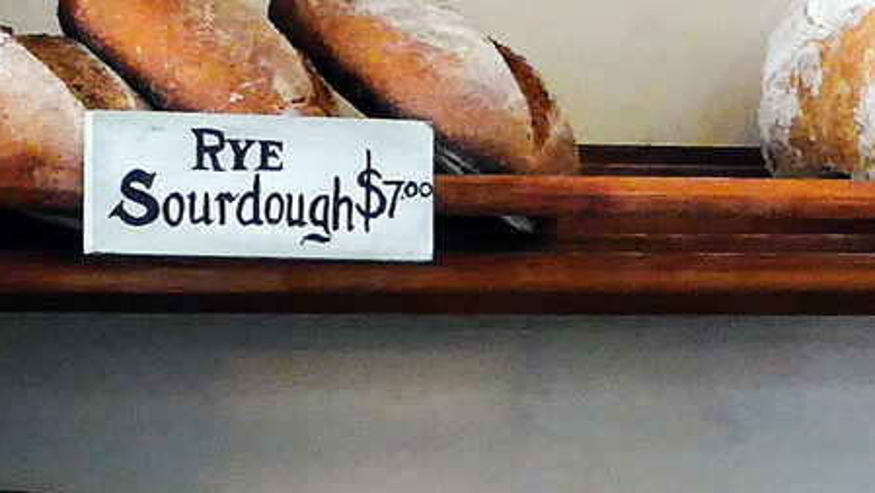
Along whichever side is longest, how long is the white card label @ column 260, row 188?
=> Roughly 0.18 meters at its longest.
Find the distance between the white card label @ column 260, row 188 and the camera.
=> The white card label @ column 260, row 188 sits about 1.79 meters away.
